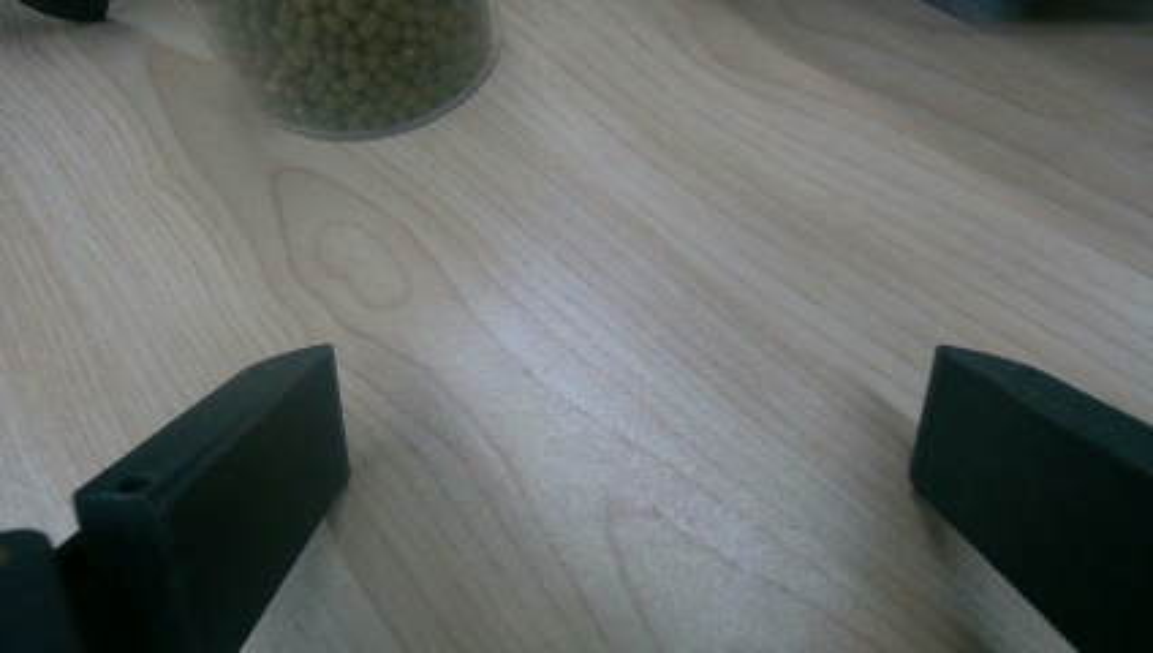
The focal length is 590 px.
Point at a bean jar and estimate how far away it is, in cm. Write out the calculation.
Pixel: (360, 63)
Edge pixels: (240, 70), (488, 70)
Apparent size = 488 - 240 = 248 px
Physical size ≈ 4.6 cm
Depth = focal length · physical size / apparent size = 590 · 4.6 / 248 = 10.9 cm
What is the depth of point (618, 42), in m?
0.13
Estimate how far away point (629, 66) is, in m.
0.12
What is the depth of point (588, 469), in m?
0.09
